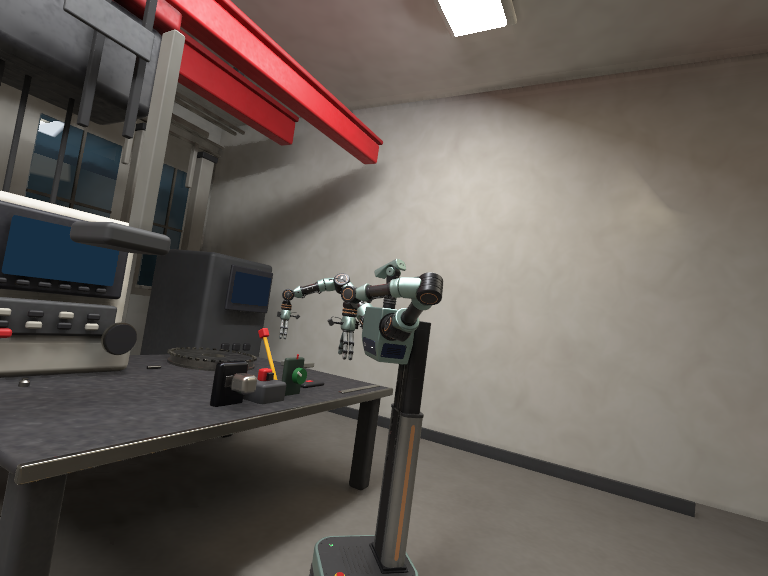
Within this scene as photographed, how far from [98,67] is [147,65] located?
41.4 centimetres

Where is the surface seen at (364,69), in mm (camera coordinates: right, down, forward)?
(-259, -2907, 5471)

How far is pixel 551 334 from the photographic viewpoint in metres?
4.846

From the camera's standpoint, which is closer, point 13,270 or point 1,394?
point 1,394

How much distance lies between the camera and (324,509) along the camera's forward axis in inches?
114.04

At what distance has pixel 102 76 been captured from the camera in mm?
2762

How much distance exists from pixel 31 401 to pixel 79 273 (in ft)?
2.594

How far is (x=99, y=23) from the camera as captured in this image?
243.8cm

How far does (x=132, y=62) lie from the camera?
2.920 metres

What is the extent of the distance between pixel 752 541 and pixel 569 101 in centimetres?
474.0

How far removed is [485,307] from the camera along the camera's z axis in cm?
524.9

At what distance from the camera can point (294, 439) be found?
14.044 ft

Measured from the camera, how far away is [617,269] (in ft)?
15.113

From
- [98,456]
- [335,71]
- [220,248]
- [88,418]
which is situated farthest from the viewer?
[220,248]

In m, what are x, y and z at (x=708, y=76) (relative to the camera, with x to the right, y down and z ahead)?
(3.490, -2.275, 4.422)

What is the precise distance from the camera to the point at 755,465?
12.718 feet

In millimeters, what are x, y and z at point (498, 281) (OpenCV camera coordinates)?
(1451, -82, 5211)

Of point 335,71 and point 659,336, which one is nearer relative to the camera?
point 659,336

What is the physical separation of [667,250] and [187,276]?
564.2cm

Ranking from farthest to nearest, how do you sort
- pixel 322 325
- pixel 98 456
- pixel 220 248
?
pixel 220 248 → pixel 322 325 → pixel 98 456

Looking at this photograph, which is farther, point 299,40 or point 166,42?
point 299,40

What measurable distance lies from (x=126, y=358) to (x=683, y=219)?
5.277 metres

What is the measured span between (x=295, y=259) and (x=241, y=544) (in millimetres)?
4912
